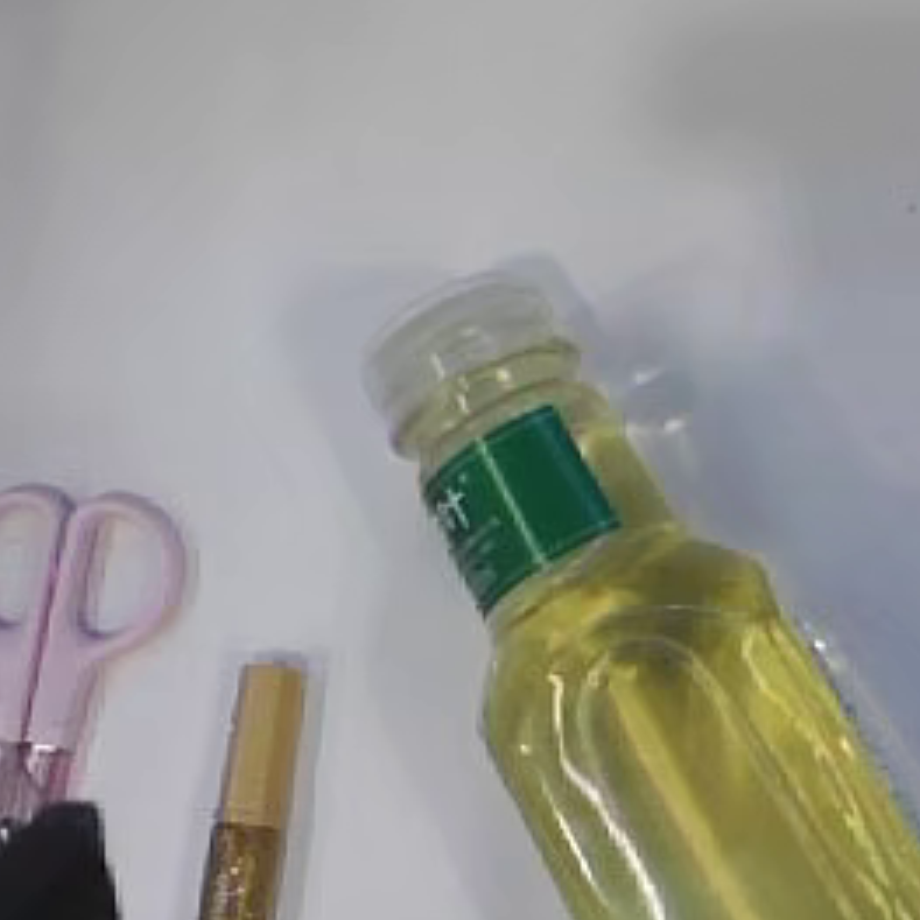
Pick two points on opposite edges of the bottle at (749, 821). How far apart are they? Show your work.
Actual size ≈ 5.7 cm
Edge pixels: (570, 911), (874, 760)
Size in pixels = √((874 - 570)² + (911 - 760)²) = 339 px
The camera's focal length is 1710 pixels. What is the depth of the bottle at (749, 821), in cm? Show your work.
Distance from the camera = focal length · actual size / size in pixels = 1710 · 5.7 / 339 = 28.8 cm
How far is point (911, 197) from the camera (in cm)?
35.8
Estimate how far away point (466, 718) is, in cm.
35.1
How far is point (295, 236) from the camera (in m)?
0.380
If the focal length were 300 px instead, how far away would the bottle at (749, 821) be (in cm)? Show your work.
Distance from the camera = focal length · actual size / size in pixels = 300 · 5.7 / 339 = 5.0 cm
